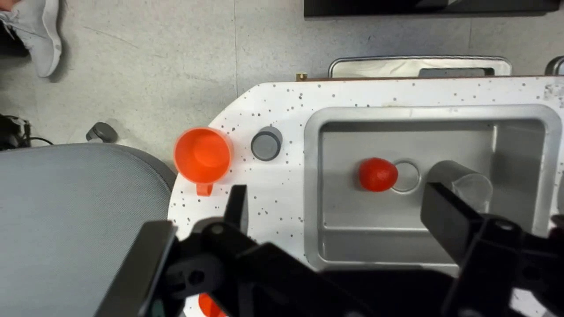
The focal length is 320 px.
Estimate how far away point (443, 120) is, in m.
0.320
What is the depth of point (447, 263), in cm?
34.5
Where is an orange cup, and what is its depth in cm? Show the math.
Pixel: (202, 154)
Edges: (178, 138), (224, 175)
Span in pixels = sqrt((224 - 178)**2 + (175 - 138)**2) = 59 px
Physical span ~ 5.9 cm
Depth = focal length * physical span / span in pixels = 320 * 5.9 / 59 = 32.0 cm
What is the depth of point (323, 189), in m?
0.404
